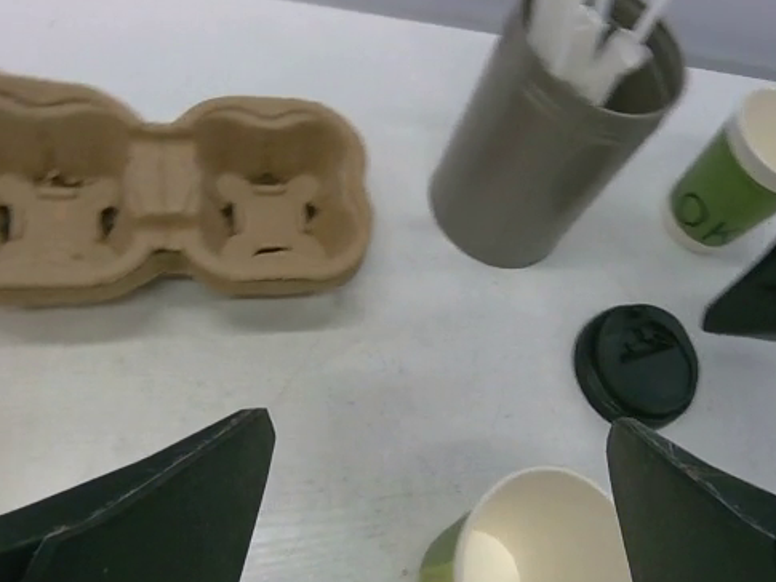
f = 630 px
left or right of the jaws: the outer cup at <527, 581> right
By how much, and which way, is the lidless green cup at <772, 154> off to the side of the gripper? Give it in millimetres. 218 to the right
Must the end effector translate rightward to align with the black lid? yes
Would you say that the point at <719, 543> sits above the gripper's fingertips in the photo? no
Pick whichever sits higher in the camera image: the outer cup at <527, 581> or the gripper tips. the gripper tips
